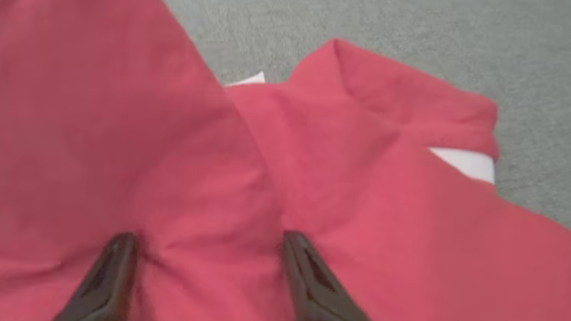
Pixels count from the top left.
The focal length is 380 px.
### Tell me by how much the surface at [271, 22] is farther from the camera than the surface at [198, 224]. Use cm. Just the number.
10.0

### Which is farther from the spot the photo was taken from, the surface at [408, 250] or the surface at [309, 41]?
surface at [309, 41]

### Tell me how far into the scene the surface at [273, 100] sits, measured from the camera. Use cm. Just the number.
12.2

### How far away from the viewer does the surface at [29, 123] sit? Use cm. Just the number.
7.5

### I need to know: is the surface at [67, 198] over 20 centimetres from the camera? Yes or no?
No.

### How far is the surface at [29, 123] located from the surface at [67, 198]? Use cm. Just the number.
2.0

